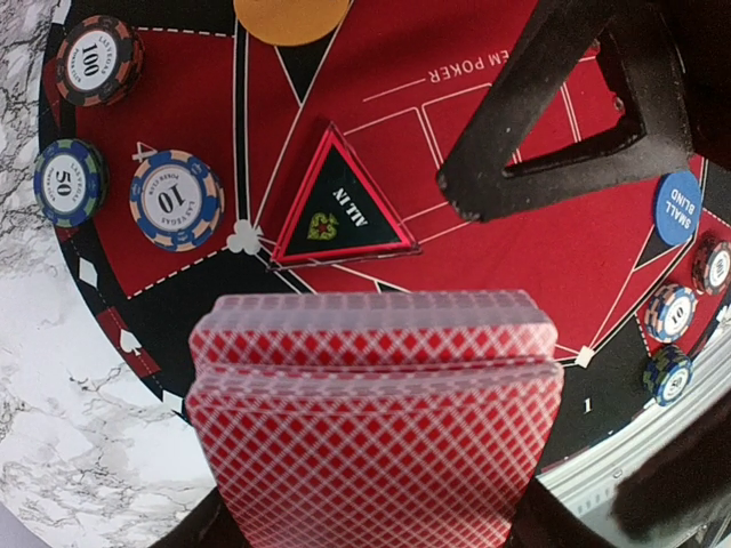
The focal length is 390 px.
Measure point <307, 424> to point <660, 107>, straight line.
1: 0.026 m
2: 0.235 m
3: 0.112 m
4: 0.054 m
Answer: 3
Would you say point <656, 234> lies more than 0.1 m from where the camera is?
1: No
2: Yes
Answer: 2
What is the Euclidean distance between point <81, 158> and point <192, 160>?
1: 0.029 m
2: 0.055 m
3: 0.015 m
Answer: 2
